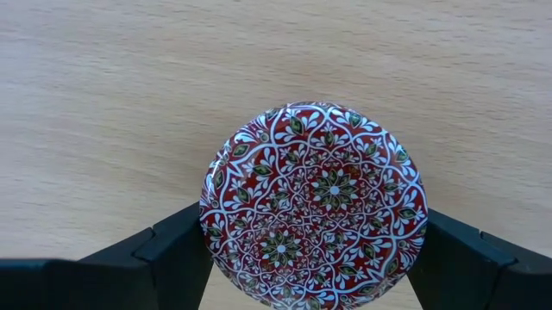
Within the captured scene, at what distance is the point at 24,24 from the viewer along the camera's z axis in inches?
4.33

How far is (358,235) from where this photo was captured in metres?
0.072

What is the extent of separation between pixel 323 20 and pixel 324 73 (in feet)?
0.060

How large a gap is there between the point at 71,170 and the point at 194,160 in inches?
2.26

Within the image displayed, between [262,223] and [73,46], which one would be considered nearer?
[262,223]

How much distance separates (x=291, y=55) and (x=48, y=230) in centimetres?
13.6

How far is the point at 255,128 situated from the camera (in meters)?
0.071

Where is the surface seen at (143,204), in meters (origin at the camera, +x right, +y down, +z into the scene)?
(-0.059, 0.021, 0.122)

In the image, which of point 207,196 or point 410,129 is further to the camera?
point 410,129

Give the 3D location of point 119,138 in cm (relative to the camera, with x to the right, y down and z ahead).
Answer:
(-6.7, -0.8, 11.6)

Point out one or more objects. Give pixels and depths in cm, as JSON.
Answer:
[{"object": "round patterned cup", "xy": [315, 202], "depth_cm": 7.2}]

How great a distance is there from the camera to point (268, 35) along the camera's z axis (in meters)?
0.102

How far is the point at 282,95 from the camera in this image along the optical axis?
0.106 m

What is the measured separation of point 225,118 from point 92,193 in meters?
0.071

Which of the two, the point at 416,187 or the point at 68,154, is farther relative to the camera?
the point at 68,154

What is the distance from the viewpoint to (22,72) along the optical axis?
114mm

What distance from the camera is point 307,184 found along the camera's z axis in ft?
0.233

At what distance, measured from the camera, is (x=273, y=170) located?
0.233 ft
